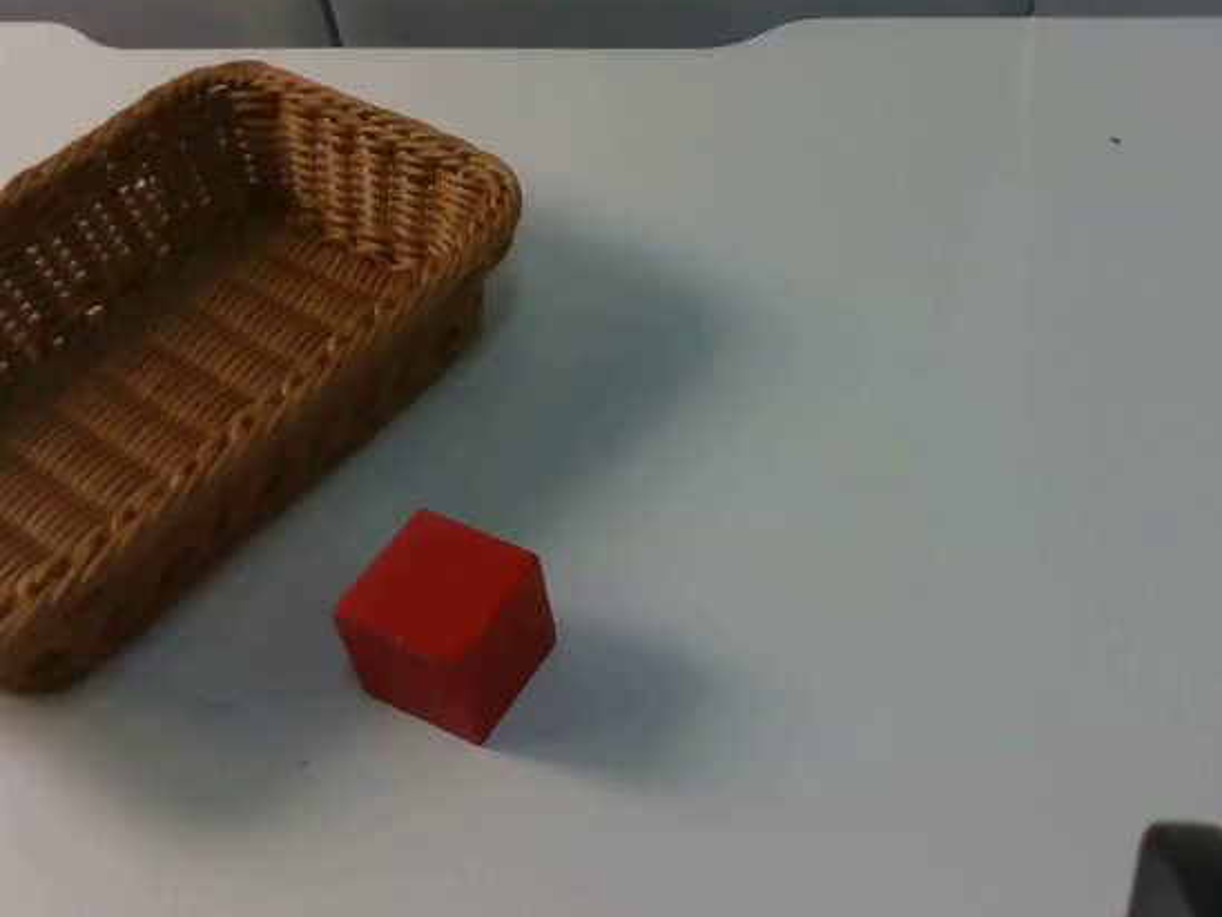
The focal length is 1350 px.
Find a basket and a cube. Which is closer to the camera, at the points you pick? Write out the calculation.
Basket: at (293, 90), depth ≈ 60.8 cm
Cube: at (449, 623), depth ≈ 43.6 cm
Compare the depths: 43.6 < 60.8
Closer to the camera: cube
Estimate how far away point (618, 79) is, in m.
0.734
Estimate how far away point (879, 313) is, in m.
0.605
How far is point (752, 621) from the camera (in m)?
0.498
